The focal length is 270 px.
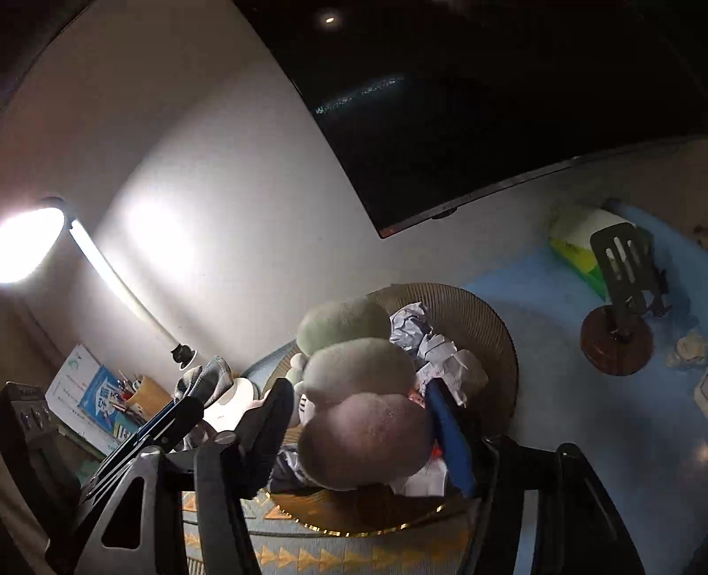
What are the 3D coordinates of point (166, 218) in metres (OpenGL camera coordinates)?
(-0.276, 0.137, -0.305)

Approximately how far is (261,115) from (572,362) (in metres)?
0.43

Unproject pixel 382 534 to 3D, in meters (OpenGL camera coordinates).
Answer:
(0.022, -0.196, -0.182)

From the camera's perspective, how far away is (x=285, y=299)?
0.39 meters

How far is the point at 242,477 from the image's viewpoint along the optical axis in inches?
2.44

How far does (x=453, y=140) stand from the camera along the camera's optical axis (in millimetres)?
176

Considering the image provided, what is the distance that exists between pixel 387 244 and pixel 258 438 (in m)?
0.31

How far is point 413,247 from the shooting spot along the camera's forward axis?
0.35 m

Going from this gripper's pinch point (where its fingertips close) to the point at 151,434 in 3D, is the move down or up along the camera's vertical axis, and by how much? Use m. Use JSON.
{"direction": "down", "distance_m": 0.037}

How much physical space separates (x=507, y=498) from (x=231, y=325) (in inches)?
17.64

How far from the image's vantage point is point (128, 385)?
45.3 centimetres

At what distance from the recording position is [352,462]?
0.296 ft

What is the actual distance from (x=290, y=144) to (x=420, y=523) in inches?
16.08

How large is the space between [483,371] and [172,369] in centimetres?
59.0

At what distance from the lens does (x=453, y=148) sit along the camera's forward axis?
180 mm

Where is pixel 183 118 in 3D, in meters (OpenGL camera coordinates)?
(-0.221, 0.248, -0.227)

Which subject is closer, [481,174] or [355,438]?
[355,438]

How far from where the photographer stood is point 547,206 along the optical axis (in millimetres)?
302

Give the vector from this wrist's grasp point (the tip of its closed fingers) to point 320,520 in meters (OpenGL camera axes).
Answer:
(-0.028, -0.116, -0.028)

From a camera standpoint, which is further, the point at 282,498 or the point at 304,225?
the point at 304,225

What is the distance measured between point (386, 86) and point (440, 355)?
233mm

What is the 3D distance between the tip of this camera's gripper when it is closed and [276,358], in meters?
0.36

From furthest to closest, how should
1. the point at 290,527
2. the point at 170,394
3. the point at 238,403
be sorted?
the point at 170,394, the point at 238,403, the point at 290,527

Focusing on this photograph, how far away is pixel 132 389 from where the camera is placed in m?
0.45

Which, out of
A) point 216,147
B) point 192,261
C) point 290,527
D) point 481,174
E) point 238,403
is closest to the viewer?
point 481,174

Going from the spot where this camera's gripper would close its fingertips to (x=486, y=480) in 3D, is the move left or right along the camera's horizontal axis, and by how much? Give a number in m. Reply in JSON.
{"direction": "right", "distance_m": 0.034}
